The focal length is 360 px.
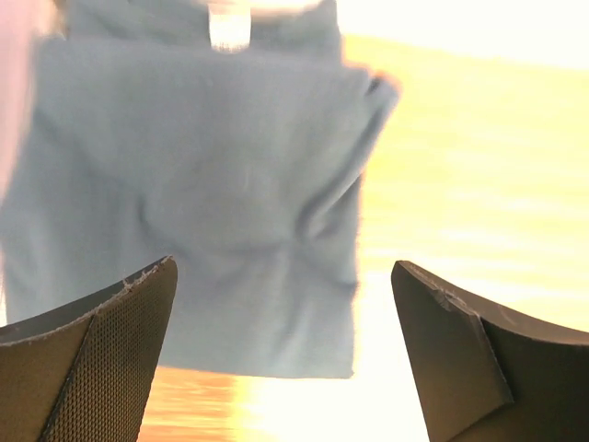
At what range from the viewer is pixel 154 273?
0.416 feet

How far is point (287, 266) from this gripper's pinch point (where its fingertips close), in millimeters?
97

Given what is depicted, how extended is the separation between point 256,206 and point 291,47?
11.3cm

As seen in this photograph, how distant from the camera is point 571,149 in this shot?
0.272 meters

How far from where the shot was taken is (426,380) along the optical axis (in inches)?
4.49

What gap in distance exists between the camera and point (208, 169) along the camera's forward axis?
241 mm

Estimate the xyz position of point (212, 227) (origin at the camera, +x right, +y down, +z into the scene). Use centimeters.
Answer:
(-5.5, 0.3, 24.1)

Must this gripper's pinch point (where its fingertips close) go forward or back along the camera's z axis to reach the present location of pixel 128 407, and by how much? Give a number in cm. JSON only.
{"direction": "back", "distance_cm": 4.6}

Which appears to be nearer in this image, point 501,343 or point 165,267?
point 501,343

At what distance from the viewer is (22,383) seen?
63 millimetres

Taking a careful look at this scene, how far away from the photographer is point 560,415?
62 mm

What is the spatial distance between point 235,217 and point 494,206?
0.189 meters

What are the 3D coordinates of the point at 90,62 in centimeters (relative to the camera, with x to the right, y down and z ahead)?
(-13.6, -10.7, 23.7)

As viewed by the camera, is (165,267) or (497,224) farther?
(497,224)

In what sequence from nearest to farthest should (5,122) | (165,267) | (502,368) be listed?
(502,368)
(165,267)
(5,122)

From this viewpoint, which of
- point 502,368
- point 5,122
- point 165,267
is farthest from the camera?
point 5,122

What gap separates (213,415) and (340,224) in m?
0.154

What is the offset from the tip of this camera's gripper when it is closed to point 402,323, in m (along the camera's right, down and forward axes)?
(0.045, 0.020, -0.011)

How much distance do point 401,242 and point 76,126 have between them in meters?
0.233

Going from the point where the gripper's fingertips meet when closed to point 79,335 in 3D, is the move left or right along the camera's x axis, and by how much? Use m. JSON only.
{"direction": "left", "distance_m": 0.045}

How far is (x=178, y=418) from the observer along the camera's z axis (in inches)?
9.30

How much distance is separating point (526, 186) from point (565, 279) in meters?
0.077

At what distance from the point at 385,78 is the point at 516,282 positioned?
0.178 meters

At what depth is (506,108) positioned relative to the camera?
266 millimetres

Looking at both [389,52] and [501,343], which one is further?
[389,52]

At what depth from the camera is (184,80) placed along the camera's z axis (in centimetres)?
24.1

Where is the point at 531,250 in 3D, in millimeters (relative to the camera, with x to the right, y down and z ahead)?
(177, 20, 268)
